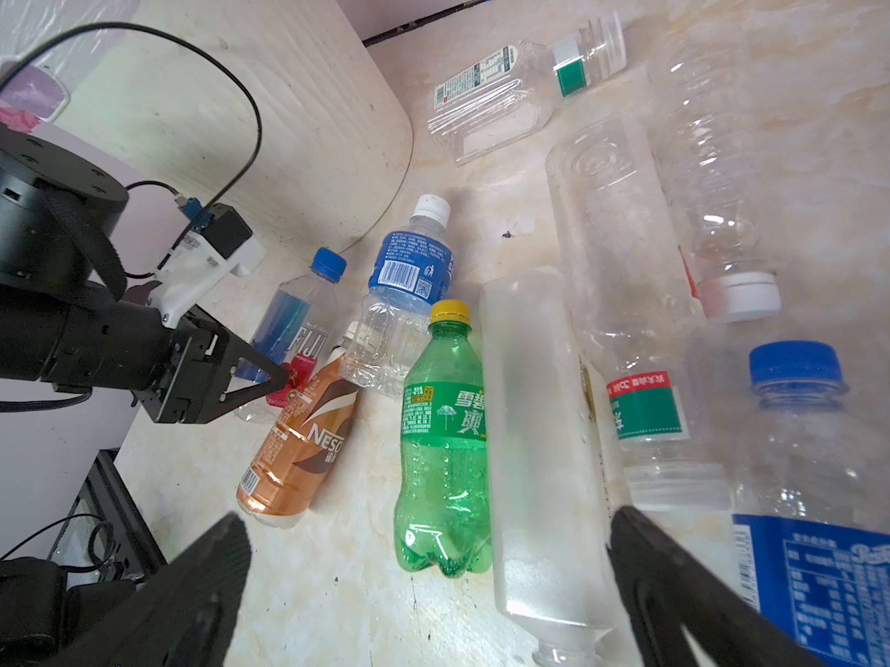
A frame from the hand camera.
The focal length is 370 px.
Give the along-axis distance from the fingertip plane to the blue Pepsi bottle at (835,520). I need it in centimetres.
Roughly 2.6 centimetres
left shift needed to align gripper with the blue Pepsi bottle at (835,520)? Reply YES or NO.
NO
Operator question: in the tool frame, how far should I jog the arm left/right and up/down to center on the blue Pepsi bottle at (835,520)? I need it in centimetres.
Right 14.8 centimetres, then down 3.4 centimetres
